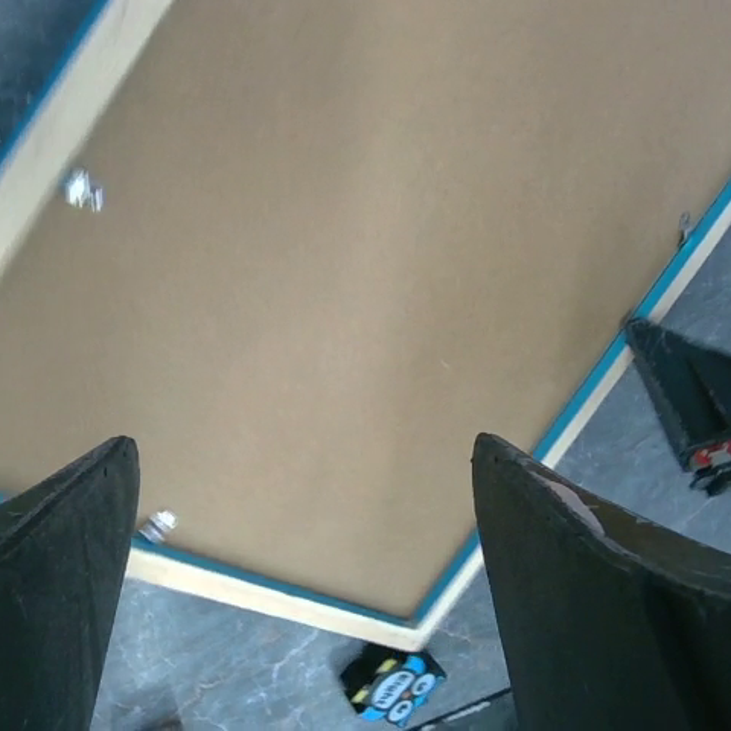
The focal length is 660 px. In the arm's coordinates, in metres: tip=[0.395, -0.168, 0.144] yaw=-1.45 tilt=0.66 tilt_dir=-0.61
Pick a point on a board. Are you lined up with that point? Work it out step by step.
Board: pixel (407, 178)
Spot straight below the gripper: (154, 302)
Error right in the picture ≈ 0.111 m
Error up in the picture ≈ 0.039 m
Picture right, in the arm's axes = (cos(yaw), sin(yaw)) = (cos(-1.45), sin(-1.45)) = (0.121, -0.993)
Picture up, in the arm's axes = (-sin(yaw), cos(yaw)) = (0.993, 0.121)
Move = error right · picture right + error up · picture up = 0.111 · (0.121, -0.993) + 0.039 · (0.993, 0.121) = (0.052, -0.106) m
Goal = tip + move = (0.395, -0.168) + (0.052, -0.106) = (0.447, -0.274) m
Length of the move = √(0.052² + (-0.106)²) = 0.118 m
Lined up (within 0.02 m)? 0.118 ≥ 0.02, so no
